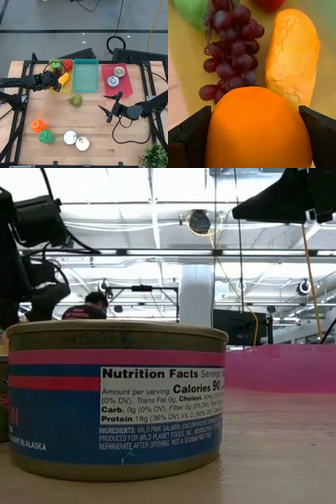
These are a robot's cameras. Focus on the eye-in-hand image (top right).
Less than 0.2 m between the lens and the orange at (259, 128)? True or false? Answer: True
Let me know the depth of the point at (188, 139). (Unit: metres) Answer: Depth: 0.065 m.
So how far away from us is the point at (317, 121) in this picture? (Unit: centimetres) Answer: Roughly 8.7 cm.
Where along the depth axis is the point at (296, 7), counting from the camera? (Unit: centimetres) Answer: 21.6 cm.
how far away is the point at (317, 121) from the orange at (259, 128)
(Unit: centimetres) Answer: It comes to 3.5 cm.
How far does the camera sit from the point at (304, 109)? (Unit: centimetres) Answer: Roughly 10.4 cm.
